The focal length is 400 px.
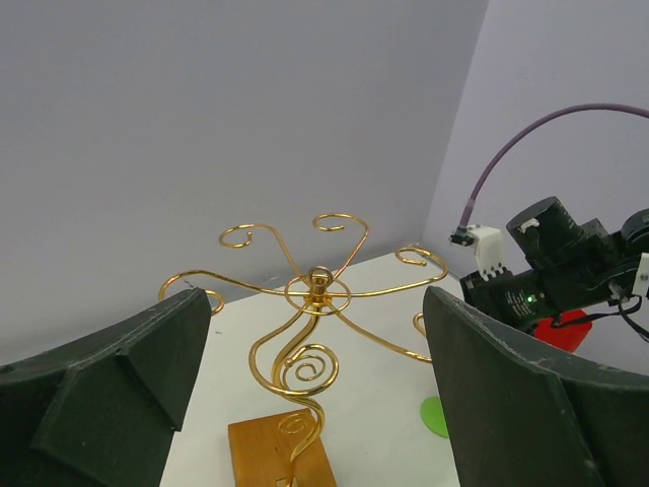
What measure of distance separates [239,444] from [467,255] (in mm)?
749

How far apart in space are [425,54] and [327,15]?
26.2 cm

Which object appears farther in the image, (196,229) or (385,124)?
(385,124)

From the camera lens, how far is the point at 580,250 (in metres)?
0.381

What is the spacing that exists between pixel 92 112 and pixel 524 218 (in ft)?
1.811

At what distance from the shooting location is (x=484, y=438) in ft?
0.298

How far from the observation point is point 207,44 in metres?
0.564

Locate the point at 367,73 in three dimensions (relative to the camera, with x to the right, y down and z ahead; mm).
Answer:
(74, -332, 756)

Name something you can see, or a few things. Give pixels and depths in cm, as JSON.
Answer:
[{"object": "rack", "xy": [318, 294], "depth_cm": 33.7}]

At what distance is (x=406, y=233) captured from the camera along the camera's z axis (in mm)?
1109

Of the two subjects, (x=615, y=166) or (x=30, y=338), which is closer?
(x=30, y=338)

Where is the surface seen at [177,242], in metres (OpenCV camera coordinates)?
(-0.271, -0.008, 0.711)

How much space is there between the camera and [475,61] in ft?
2.969

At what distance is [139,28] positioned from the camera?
50.6 cm

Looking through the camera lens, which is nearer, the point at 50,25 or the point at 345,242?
the point at 50,25

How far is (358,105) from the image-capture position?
0.781 m

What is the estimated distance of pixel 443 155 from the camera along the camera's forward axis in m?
1.025
